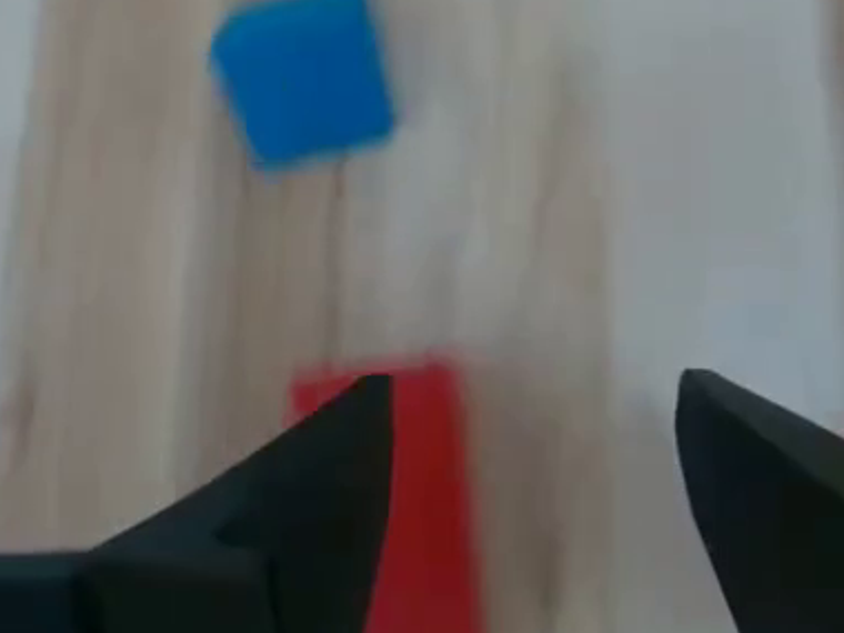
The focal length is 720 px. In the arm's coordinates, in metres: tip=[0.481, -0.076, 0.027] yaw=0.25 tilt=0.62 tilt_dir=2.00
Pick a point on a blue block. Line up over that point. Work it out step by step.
Blue block: at (305, 67)
Spot straight below the gripper: (546, 417)
Gap right in the image ≈ -0.045 m
Gap up in the image ≈ 0.068 m
Image right, in the arm's axes = (cos(yaw), sin(yaw)) = (cos(0.25), sin(0.25)) = (0.969, 0.247)
Image up, in the arm's axes = (-sin(yaw), cos(yaw)) = (-0.247, 0.969)
Move = gap right × image right + gap up × image up = -0.045 × (0.969, 0.247) + 0.068 × (-0.247, 0.969) = (-0.060, 0.055) m
Goal = tip + move = (0.481, -0.076) + (-0.060, 0.055) = (0.421, -0.021) m
Distance to move = √((-0.060)² + 0.055²) = 0.081 m
Lined up to begin with (within 0.02 m)? 0.081 ≥ 0.02, so no
